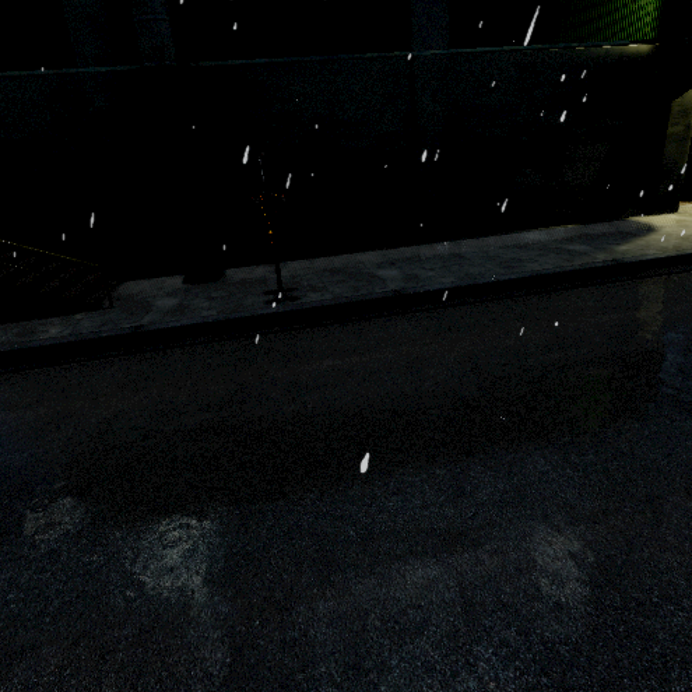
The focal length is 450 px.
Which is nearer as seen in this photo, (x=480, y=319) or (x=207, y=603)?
(x=207, y=603)

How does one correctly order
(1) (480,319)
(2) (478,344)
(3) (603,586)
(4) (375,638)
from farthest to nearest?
(1) (480,319) → (2) (478,344) → (3) (603,586) → (4) (375,638)

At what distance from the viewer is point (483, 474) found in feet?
14.7

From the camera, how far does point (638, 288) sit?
8924 mm

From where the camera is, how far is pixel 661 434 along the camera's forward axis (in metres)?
4.83

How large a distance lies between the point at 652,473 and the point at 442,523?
2088mm

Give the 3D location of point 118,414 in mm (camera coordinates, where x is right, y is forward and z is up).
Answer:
(-3033, 5978, -885)

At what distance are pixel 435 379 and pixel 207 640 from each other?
4.03 meters

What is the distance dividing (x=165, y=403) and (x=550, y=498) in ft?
15.7

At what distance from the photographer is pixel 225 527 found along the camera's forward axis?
409 centimetres

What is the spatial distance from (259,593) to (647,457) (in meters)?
3.82

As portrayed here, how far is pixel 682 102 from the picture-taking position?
13.0 m

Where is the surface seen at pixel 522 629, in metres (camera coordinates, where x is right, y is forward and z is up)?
(1.15, 3.13, -1.85)

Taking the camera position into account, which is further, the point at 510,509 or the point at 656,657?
the point at 510,509

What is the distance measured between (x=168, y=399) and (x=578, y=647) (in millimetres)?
5236

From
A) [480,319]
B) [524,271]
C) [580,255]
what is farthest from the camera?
[580,255]

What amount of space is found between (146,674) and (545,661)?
2.52 meters

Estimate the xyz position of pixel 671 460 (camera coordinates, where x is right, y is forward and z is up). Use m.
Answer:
(3.13, 4.46, -1.08)

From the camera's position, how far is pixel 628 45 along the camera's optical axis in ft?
40.0

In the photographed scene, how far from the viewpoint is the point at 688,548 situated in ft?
11.8

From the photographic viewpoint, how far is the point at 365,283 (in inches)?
385

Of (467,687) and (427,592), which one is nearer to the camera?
(467,687)

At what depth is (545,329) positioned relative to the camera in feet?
24.5
